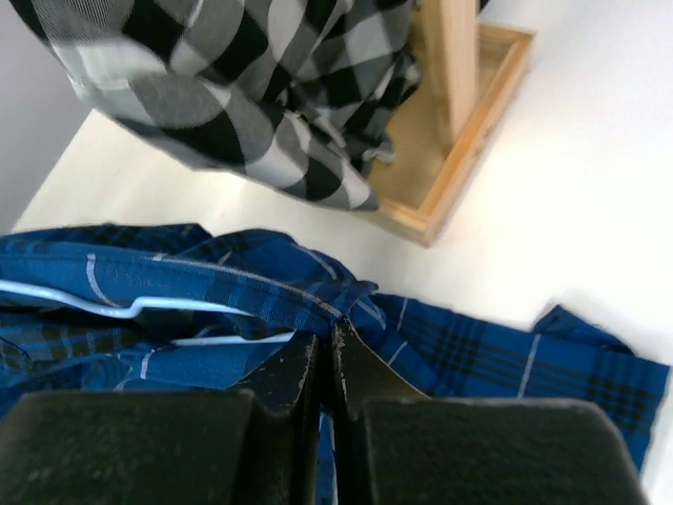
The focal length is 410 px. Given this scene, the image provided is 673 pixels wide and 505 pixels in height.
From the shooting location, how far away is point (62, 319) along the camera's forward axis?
15.8cm

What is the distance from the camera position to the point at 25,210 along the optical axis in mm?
650

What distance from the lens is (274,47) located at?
0.294 metres

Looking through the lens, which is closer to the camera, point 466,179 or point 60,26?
point 60,26

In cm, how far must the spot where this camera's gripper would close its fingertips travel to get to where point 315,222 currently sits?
33.8

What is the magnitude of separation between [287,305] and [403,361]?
277 millimetres

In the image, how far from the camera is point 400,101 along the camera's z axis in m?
0.481

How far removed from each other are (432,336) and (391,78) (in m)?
0.282

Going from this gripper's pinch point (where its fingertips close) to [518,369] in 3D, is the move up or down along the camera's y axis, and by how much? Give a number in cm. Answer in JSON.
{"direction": "down", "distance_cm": 7.9}

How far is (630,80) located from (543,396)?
33.5cm

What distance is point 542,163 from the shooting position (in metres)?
0.421

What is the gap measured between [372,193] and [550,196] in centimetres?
18.9

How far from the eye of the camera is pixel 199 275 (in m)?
0.130

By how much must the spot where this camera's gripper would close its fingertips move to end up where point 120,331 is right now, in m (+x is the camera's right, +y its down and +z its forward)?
(-0.079, 0.009, 0.008)

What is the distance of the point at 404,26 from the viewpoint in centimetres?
40.9

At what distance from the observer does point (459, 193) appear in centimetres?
43.6

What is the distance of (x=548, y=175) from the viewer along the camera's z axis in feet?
1.363

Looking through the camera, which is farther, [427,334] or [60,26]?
[427,334]

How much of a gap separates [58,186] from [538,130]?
68.6cm

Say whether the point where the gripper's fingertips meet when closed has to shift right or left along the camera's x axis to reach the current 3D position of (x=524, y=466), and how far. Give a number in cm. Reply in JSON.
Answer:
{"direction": "right", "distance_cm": 1.8}

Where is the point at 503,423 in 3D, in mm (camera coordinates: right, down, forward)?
(13, 13, 33)

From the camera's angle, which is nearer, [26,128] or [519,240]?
[519,240]

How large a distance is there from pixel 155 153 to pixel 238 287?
55.2 cm

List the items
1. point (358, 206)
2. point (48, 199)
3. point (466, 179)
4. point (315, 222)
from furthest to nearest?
1. point (48, 199)
2. point (315, 222)
3. point (466, 179)
4. point (358, 206)

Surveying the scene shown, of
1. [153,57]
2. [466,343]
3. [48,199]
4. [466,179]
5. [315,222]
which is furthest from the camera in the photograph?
[48,199]

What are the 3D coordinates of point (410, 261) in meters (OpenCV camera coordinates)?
(0.078, 0.006, 0.432)

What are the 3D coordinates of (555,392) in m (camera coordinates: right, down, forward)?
(0.183, 0.114, 0.341)
